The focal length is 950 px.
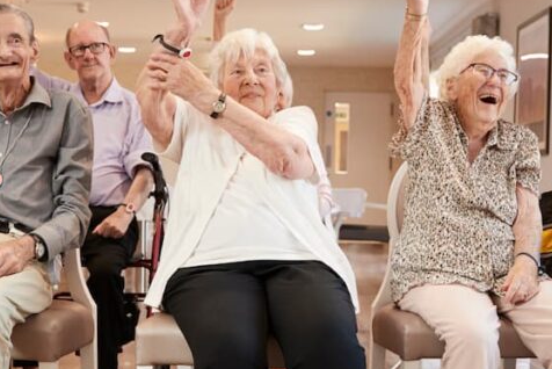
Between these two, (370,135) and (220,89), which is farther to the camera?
(370,135)

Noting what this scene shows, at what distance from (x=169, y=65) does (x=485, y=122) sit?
80 centimetres

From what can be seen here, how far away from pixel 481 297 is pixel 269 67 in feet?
2.40

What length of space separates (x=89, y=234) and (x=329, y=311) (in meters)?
1.34

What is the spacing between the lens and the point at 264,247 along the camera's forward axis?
2100 millimetres

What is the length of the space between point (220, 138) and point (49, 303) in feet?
1.77

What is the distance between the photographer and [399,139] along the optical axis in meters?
2.39

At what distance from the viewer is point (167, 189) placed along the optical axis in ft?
10.5

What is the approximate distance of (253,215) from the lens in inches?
83.4

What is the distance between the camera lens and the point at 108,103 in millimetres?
3368

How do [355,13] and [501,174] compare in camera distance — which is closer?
[501,174]

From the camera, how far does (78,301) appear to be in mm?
2367

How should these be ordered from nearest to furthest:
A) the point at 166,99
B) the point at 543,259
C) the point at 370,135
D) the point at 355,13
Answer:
the point at 166,99 < the point at 543,259 < the point at 355,13 < the point at 370,135

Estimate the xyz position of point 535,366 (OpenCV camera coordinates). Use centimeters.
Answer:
(110, 77, 397)

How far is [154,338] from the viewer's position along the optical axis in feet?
6.65

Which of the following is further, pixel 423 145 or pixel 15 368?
pixel 15 368

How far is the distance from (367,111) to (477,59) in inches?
495

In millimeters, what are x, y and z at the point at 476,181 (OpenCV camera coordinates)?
(481, -6, 2288)

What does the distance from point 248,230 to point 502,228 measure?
0.63 metres

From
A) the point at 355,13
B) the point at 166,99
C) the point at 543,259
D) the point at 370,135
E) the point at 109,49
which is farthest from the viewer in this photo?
the point at 370,135

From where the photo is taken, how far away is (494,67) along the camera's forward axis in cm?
231

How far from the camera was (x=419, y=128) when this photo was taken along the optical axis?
7.67 feet

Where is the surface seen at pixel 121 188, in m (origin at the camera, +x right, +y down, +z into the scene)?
(-0.53, 0.02, 3.29)
